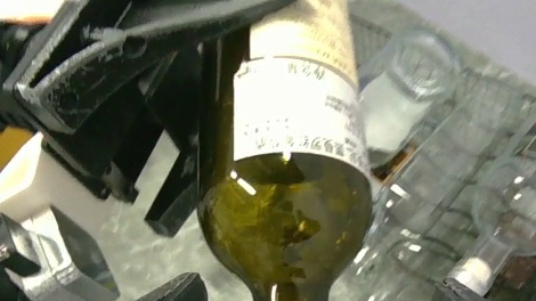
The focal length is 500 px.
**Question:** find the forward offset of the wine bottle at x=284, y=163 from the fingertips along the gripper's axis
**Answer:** 5.4 cm

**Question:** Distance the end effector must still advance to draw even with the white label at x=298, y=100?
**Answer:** 8.0 cm

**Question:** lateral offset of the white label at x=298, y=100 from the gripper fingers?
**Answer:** 1.0 cm to the left

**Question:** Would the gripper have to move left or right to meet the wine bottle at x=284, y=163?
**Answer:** Left

